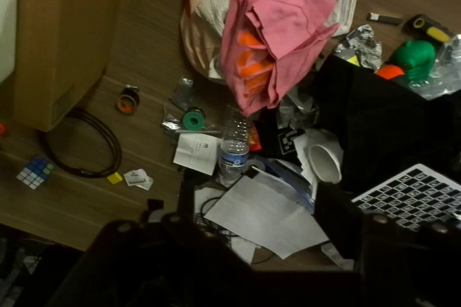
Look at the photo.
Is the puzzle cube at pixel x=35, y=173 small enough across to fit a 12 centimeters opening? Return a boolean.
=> True
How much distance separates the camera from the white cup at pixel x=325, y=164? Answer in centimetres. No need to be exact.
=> 65 centimeters
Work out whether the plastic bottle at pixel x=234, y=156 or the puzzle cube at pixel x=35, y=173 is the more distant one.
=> The puzzle cube
